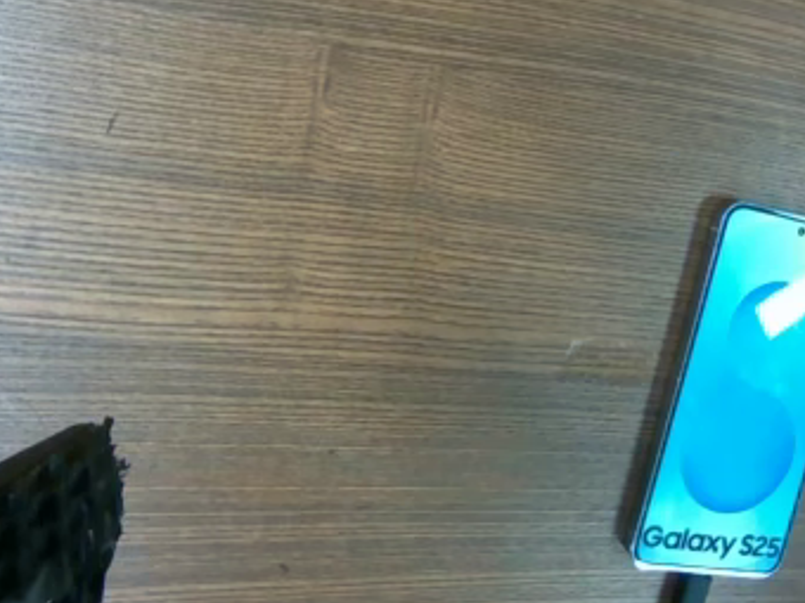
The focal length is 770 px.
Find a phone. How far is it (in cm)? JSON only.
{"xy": [787, 268], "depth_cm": 29.5}
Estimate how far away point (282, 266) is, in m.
0.250
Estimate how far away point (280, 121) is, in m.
0.244
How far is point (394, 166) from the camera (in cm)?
25.6
